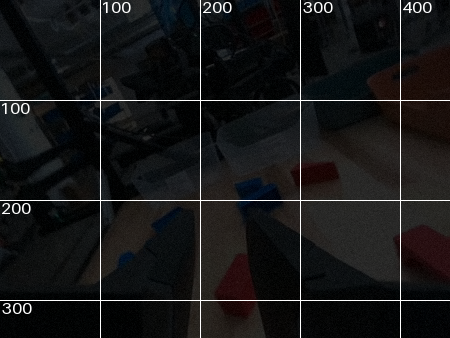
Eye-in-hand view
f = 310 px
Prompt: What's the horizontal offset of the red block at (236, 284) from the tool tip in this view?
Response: 1.5 inches to the right

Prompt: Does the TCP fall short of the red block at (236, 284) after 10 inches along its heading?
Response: no

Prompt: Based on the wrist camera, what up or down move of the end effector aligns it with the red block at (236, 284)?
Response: 6.3 inches down

